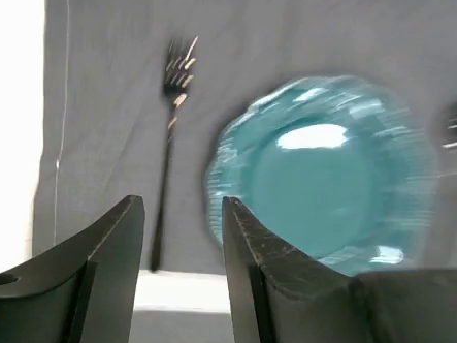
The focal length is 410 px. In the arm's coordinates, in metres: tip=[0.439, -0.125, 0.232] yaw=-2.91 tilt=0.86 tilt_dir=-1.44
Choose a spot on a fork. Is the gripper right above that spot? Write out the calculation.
Fork: pixel (180, 60)
Spot straight below the gripper: (163, 169)
Error right in the picture ≈ 0.015 m
Error up in the picture ≈ 0.094 m
Picture right, in the arm's axes = (cos(yaw), sin(yaw)) = (cos(-2.91), sin(-2.91)) = (-0.973, -0.230)
Picture up, in the arm's axes = (-sin(yaw), cos(yaw)) = (0.230, -0.973)
Move = error right × picture right + error up × picture up = 0.015 × (-0.973, -0.230) + 0.094 × (0.230, -0.973) = (0.007, -0.095) m
Target = tip + move = (0.439, -0.125) + (0.007, -0.095) = (0.446, -0.220) m
Length of the move = √(0.007² + (-0.095)²) = 0.095 m
Lined up (within 0.02 m)? 0.095 ≥ 0.02, so no
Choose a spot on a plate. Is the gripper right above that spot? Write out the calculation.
Plate: pixel (329, 159)
Spot straight below the gripper: (163, 169)
Error right in the picture ≈ 0.152 m
Error up in the picture ≈ 0.006 m
Picture right, in the arm's axes = (cos(yaw), sin(yaw)) = (cos(-2.91), sin(-2.91)) = (-0.973, -0.230)
Picture up, in the arm's axes = (-sin(yaw), cos(yaw)) = (0.230, -0.973)
Move = error right × picture right + error up × picture up = 0.152 × (-0.973, -0.230) + 0.006 × (0.230, -0.973) = (-0.147, -0.041) m
Target = tip + move = (0.439, -0.125) + (-0.147, -0.041) = (0.292, -0.166) m
Length of the move = √((-0.147)² + (-0.041)²) = 0.153 m
Lined up (within 0.02 m)? 0.153 ≥ 0.02, so no
